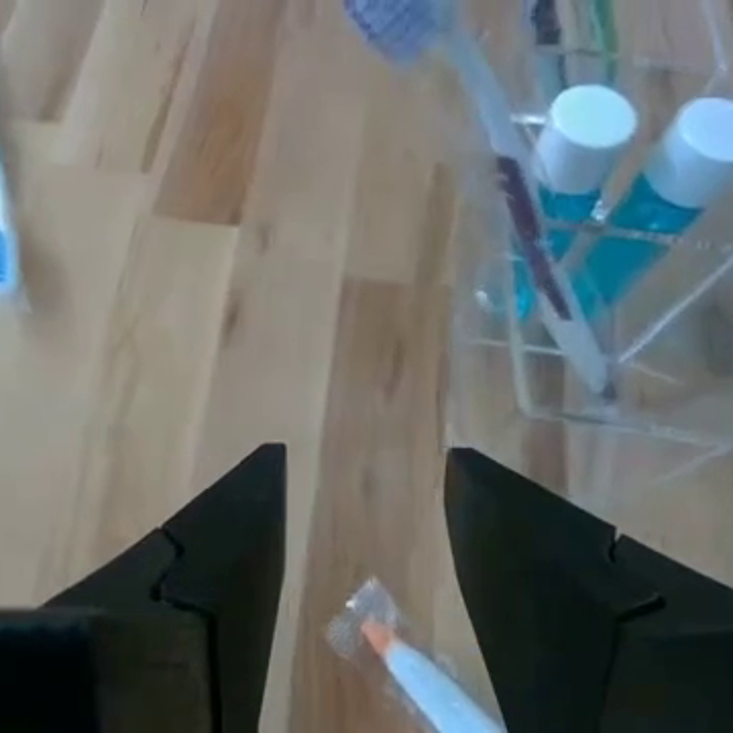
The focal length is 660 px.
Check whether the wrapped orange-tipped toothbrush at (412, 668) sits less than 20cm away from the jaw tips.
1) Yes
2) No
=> 1)
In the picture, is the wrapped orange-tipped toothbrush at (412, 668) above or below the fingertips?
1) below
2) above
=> 1)
